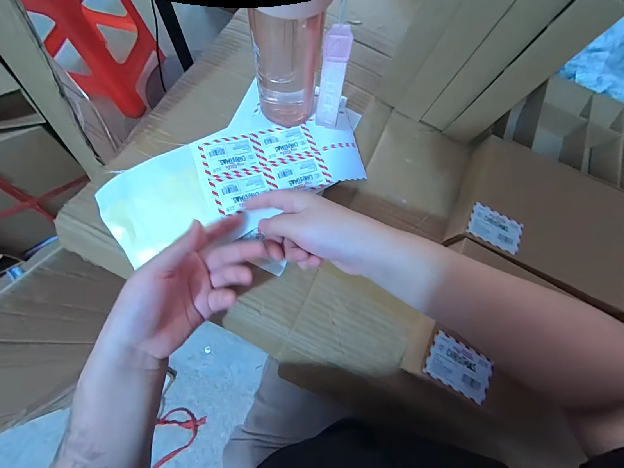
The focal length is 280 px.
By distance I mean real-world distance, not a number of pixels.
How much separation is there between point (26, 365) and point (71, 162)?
0.338 m

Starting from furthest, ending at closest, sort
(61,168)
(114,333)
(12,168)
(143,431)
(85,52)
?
1. (85,52)
2. (61,168)
3. (12,168)
4. (143,431)
5. (114,333)

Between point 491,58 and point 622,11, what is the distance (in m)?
0.099

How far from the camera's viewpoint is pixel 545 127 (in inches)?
18.26

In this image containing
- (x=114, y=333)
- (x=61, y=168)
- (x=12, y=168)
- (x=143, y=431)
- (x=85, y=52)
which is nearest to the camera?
(x=114, y=333)

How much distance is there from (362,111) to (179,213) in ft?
0.961

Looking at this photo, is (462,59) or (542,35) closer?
(542,35)

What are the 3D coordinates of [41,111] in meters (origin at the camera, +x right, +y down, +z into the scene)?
(-0.302, -0.137, 0.312)

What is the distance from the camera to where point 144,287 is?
0.231 metres

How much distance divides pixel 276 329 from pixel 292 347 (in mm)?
27

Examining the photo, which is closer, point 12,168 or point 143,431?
point 143,431

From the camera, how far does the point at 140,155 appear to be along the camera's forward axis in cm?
35.9

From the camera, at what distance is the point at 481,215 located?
0.333m

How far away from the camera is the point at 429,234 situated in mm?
366

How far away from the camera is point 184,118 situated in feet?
1.251

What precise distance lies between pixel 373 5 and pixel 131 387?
0.629 meters

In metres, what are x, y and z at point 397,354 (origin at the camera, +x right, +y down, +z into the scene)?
(0.096, 0.136, 0.314)

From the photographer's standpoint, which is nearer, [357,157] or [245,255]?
[245,255]

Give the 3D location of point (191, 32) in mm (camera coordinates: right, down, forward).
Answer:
(-484, -811, 1125)

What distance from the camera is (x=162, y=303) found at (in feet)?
0.785

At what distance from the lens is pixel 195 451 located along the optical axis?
900 millimetres

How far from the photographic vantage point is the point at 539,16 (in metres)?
0.263

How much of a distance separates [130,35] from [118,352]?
1.697 m
